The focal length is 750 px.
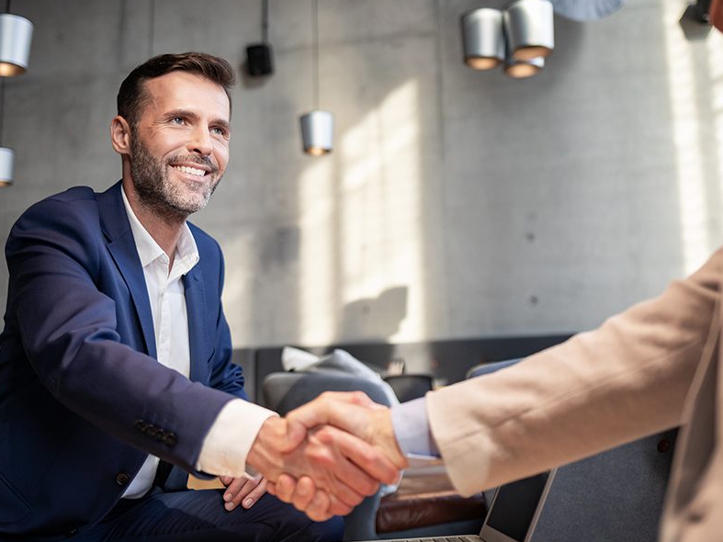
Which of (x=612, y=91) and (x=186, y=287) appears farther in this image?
(x=612, y=91)

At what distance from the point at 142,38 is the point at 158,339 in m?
6.42

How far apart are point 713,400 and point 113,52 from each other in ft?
25.4

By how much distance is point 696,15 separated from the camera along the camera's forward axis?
611 centimetres

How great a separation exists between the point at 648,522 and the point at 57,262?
1.22m

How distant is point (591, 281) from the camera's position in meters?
6.13

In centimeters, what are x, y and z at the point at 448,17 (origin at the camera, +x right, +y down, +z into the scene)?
(79, -229, 675)

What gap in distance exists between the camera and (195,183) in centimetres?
191

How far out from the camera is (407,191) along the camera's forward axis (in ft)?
21.7

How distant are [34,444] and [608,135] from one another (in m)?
5.72

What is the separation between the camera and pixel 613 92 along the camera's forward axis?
632 cm

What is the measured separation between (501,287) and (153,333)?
4936 millimetres

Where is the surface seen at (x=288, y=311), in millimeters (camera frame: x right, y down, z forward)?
(-666, 370, 6744)

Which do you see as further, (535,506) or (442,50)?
(442,50)

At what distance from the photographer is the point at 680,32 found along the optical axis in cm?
621

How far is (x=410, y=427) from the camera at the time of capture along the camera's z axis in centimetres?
113

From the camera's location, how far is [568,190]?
6.29 meters

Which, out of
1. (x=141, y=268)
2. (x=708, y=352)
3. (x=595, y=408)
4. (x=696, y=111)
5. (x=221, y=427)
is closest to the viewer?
(x=708, y=352)

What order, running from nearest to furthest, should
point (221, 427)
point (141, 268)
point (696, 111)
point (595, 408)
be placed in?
point (595, 408), point (221, 427), point (141, 268), point (696, 111)

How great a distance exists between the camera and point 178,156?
194cm

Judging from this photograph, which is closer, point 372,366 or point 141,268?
point 141,268

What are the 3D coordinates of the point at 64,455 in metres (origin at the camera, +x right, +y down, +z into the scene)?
(-0.59, 0.37, 1.48)

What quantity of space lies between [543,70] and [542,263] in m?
1.68
